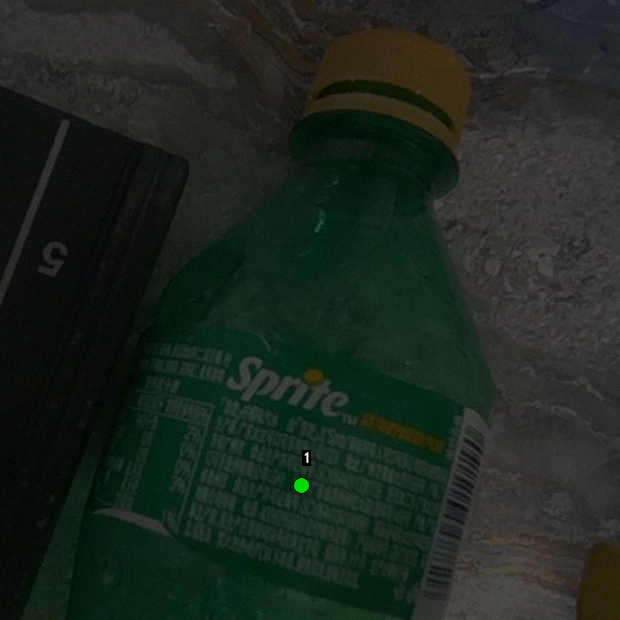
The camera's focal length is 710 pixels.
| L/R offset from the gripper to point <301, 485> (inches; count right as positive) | +0.3 |
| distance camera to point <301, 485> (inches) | 3.7 |
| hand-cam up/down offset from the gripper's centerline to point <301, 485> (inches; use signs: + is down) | -0.5 |
